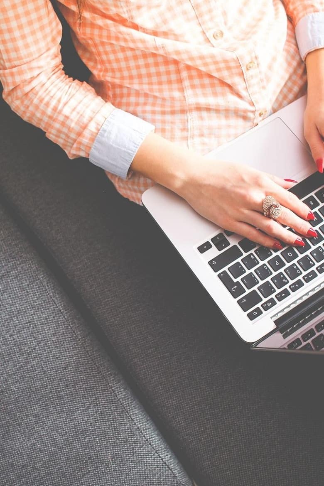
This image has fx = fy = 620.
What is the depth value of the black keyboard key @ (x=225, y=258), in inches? 27.9 in
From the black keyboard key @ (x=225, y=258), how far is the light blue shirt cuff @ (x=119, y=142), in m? 0.186 m
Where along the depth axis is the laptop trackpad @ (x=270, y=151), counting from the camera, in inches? 29.1 in
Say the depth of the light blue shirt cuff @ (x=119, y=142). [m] 0.731 m
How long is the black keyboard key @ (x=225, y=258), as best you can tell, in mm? 38 mm
